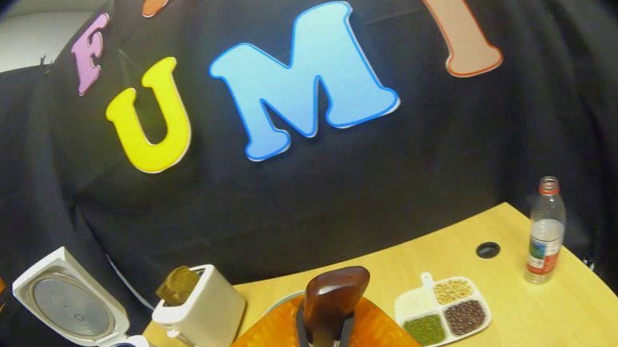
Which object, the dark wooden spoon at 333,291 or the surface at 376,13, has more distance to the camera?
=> The surface at 376,13 is more distant.
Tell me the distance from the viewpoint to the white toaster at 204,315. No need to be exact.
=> Somewhere near 42 cm.
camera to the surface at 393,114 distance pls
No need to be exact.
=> Looks like 46 cm.
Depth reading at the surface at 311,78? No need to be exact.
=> Depth: 47 cm.
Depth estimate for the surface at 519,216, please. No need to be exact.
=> The depth is 43 cm.
